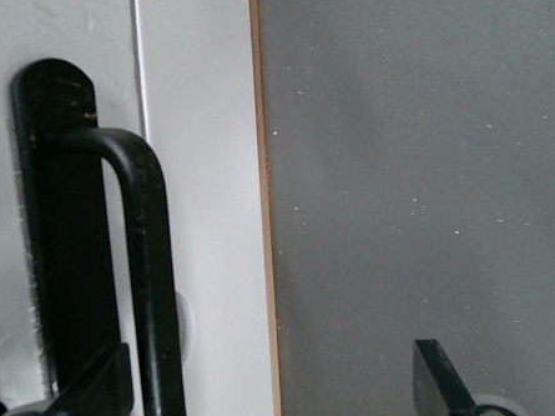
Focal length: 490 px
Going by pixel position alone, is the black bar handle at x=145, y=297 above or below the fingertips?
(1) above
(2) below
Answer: 1
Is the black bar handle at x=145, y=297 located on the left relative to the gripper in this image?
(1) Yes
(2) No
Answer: 1
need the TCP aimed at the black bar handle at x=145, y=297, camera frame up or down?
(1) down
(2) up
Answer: 2
